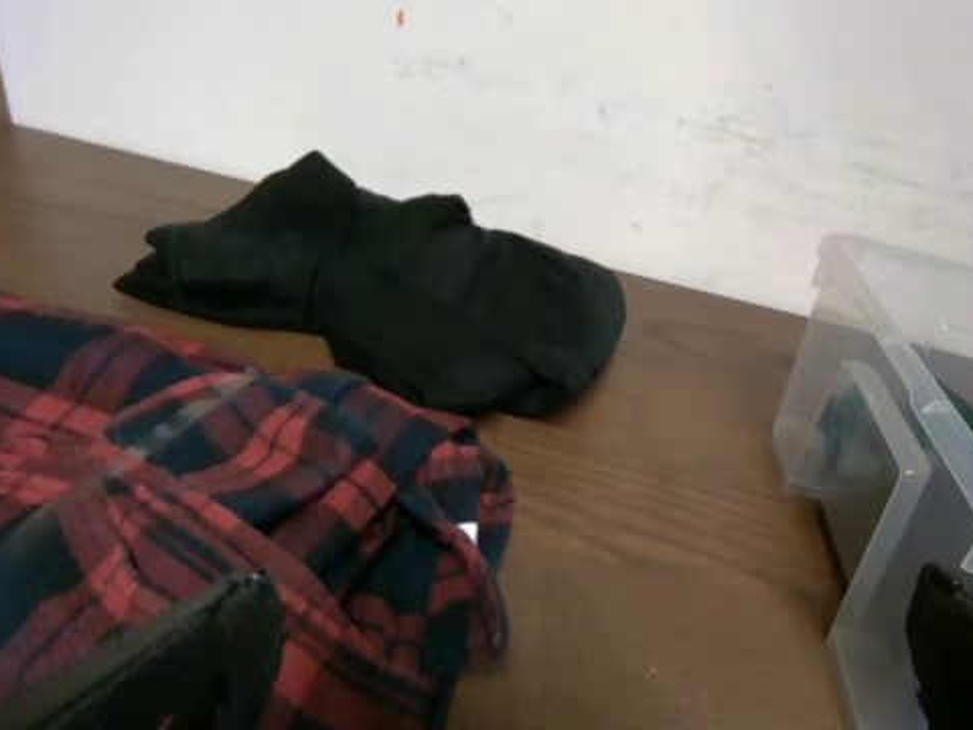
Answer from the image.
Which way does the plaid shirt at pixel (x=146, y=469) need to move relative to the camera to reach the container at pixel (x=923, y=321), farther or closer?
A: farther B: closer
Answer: A: farther
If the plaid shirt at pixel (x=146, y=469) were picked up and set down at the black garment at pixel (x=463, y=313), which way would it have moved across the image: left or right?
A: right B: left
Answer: A: right
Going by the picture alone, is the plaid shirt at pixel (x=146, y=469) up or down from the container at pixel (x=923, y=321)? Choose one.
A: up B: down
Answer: B: down
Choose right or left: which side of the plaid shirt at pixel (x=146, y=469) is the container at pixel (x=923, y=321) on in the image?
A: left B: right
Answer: B: right
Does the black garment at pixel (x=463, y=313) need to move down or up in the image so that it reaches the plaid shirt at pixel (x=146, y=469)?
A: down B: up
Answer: A: down
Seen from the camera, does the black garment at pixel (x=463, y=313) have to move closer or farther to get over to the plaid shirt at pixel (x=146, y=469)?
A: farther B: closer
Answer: B: closer
